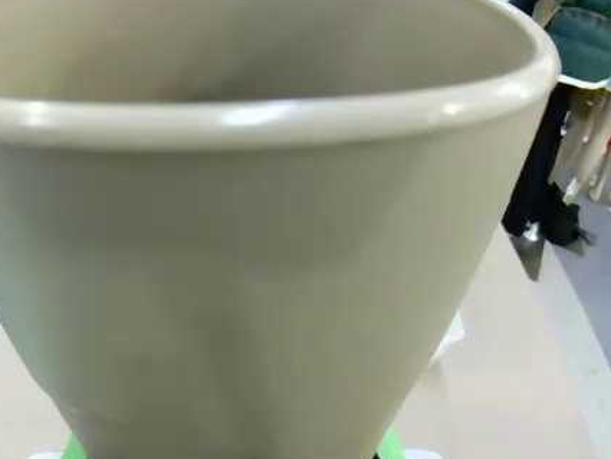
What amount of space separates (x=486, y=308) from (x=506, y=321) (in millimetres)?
28

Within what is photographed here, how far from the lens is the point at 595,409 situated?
1498 mm

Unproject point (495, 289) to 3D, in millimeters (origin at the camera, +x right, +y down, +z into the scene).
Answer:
(226, 69, 592)

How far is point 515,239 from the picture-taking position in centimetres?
214.8

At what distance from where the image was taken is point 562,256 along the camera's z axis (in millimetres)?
2149

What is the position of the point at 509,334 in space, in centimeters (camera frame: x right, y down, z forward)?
(22.5, 11.1, 53.7)

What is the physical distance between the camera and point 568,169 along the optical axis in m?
2.201

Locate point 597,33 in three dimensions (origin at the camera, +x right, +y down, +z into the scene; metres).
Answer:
(1.025, -0.679, 1.537)

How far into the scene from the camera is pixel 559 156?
2219 mm

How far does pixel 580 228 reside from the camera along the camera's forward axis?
2.338 metres

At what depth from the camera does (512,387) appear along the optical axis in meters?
0.480

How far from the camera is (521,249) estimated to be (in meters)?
2.101

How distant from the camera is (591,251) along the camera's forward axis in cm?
222.5

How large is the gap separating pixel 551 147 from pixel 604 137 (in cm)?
30.8
